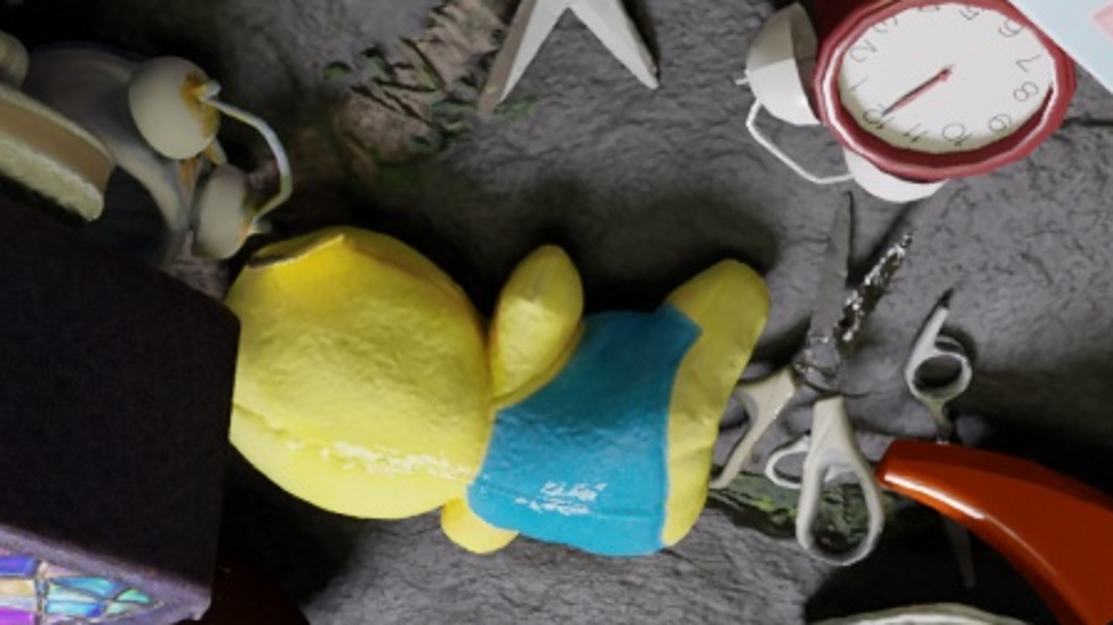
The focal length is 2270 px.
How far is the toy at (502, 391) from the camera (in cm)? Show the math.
Edge pixels: (226, 295), (761, 340)
Physical span ≈ 20.7 cm
Span in the image = √((761 - 226)² + (340 - 295)²) = 537 px
Distance = focal length × physical span / span in the image = 2270 × 20.7 / 537 = 87.5 cm
